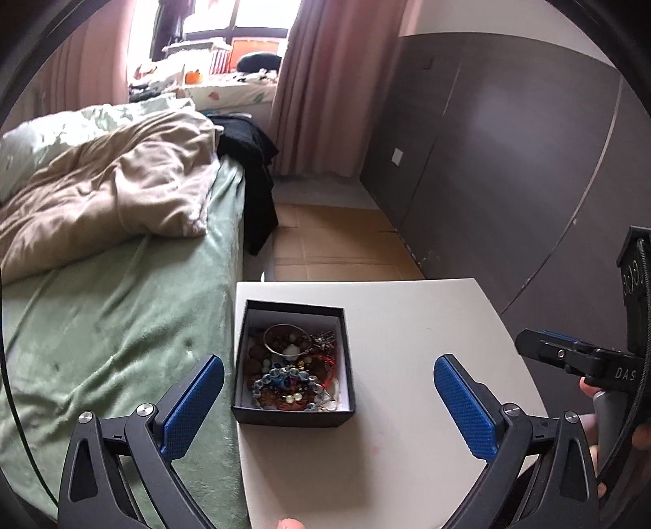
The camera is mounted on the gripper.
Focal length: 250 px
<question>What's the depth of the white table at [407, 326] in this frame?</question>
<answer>34.4 cm.</answer>
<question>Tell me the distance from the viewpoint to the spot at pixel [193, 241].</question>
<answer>38.1 cm.</answer>
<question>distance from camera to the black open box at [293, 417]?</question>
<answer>19.0 cm.</answer>
